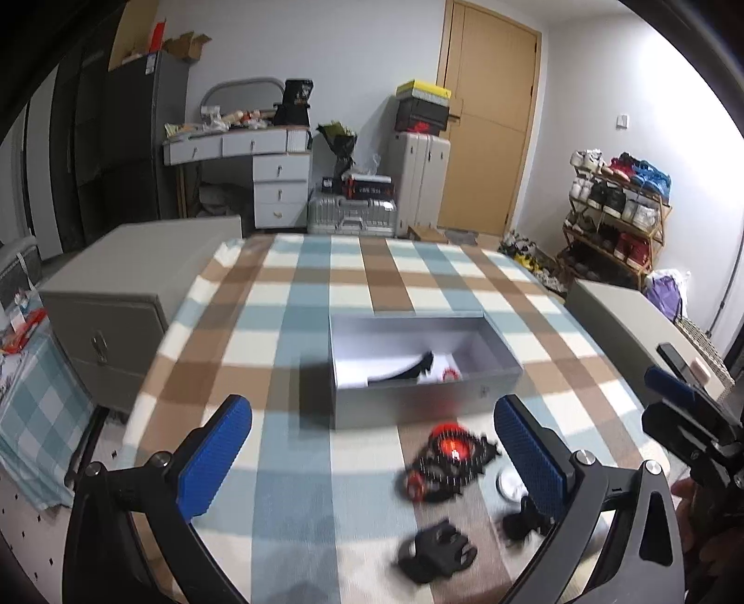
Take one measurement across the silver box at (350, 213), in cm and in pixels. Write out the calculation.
Physical size ~ 46.6 cm
Edges: (308, 212), (396, 216)
Apparent size = sqrt((396 - 308)**2 + (216 - 212)**2) = 88 px
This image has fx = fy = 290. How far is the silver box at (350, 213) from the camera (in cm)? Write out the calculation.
Depth = focal length * physical size / apparent size = 290 * 46.6 / 88 = 153.6 cm
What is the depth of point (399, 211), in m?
1.647
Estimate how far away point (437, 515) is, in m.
0.186
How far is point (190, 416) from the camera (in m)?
0.228
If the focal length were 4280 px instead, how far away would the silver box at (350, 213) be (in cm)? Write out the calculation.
Depth = focal length * physical size / apparent size = 4280 * 46.6 / 88 = 2266.5 cm
